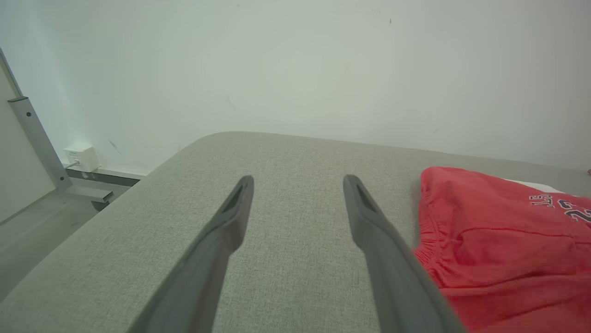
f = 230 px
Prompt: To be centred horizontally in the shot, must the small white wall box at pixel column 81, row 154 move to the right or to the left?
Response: right

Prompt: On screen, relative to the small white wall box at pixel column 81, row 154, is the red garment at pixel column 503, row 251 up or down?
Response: down

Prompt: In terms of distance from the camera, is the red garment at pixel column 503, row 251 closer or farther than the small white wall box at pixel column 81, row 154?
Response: closer

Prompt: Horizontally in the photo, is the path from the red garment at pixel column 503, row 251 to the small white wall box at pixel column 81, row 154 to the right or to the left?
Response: left

